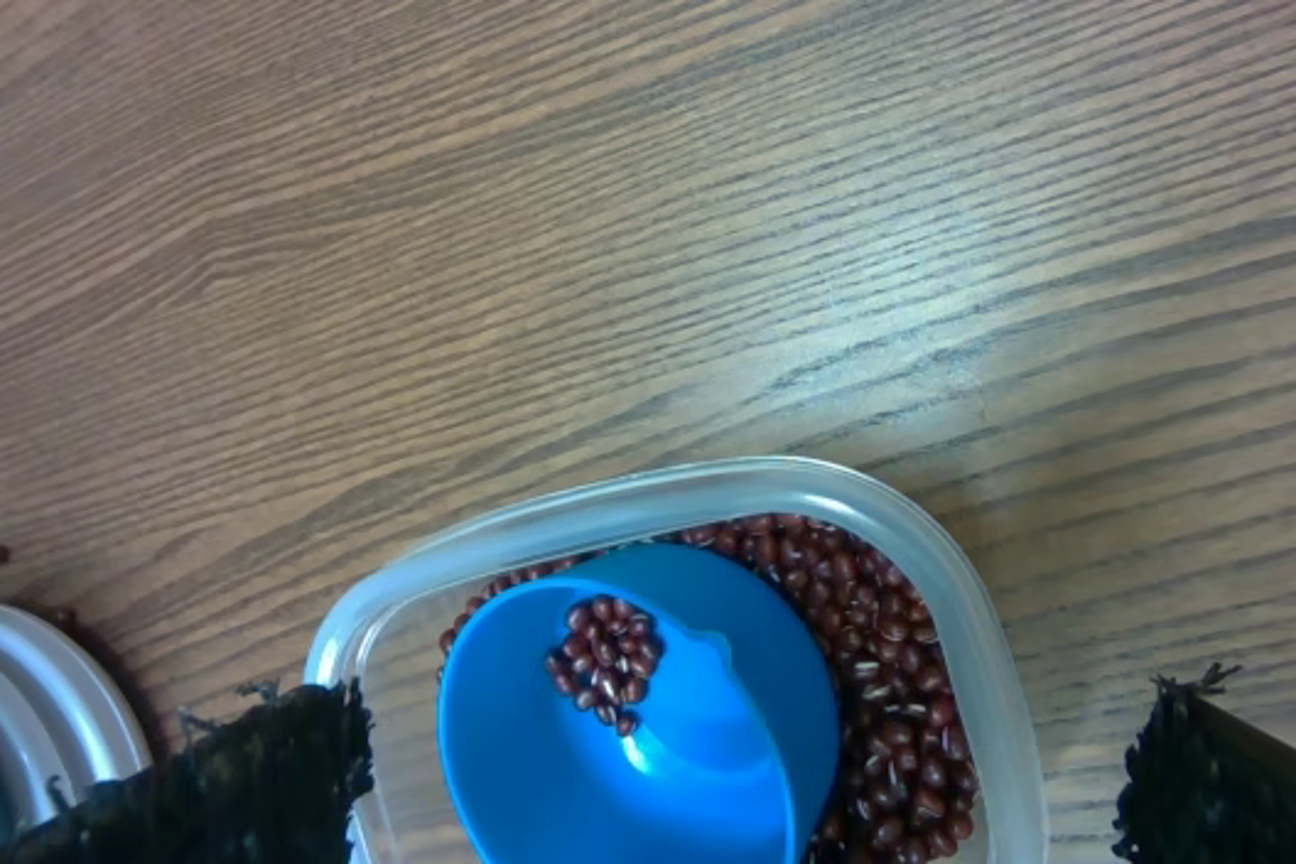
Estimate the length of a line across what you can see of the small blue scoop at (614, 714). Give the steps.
True size ≈ 9.1 cm
Edges: (440, 714), (835, 714)
Size in the image = 835 - 440 = 395 px
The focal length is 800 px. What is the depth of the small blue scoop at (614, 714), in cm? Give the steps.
Depth = focal length · true size / size in the image = 800 · 9.1 / 395 = 18.4 cm
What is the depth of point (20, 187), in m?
0.293
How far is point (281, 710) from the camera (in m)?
0.080
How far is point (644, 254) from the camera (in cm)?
23.2
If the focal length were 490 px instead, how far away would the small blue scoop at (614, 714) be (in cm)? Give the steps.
Depth = focal length · true size / size in the image = 490 · 9.1 / 395 = 11.3 cm
